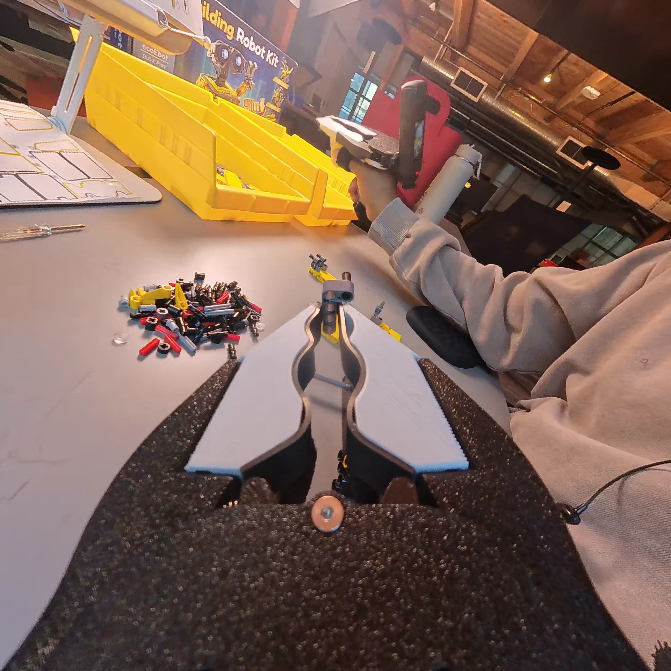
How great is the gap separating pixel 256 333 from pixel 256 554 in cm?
21.5

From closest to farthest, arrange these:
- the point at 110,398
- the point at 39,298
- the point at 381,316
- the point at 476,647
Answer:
the point at 476,647, the point at 110,398, the point at 39,298, the point at 381,316

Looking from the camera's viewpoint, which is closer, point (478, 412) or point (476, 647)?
point (476, 647)

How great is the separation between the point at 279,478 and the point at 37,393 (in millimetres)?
160

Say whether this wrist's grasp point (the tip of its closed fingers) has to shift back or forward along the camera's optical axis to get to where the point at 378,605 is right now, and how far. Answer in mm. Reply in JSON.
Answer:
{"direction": "back", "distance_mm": 111}

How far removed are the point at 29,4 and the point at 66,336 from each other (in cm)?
179.8

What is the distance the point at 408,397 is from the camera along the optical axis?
0.270 ft

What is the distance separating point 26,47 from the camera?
6.642 feet

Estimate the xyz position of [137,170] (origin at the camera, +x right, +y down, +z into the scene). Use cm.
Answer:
(-27.1, -22.6, 38.6)

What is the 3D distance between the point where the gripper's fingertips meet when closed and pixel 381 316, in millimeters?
270

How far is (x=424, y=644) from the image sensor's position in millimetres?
38

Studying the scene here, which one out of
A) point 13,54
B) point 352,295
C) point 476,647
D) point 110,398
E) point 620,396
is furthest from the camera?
point 13,54

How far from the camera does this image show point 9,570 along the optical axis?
0.102 m

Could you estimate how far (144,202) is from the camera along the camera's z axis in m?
0.333

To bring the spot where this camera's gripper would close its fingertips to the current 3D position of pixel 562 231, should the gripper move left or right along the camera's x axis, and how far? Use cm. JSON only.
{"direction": "right", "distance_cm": 83.1}

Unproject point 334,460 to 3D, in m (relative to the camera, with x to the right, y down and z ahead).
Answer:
(-0.001, 0.088, 0.199)

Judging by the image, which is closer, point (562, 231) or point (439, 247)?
point (439, 247)

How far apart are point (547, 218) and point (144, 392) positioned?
4.683ft

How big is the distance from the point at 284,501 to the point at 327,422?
0.069m

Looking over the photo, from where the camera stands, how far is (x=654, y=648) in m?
0.143

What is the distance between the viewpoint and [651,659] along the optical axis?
14.1 centimetres

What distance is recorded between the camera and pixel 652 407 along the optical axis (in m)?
0.210

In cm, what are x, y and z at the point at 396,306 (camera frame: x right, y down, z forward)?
(10.1, -4.8, 46.6)

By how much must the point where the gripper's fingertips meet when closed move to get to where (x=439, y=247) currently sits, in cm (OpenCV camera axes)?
(15.6, -11.6, 26.8)

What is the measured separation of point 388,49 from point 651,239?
553.1 centimetres

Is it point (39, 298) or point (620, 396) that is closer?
point (39, 298)

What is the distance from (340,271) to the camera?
1.523 ft
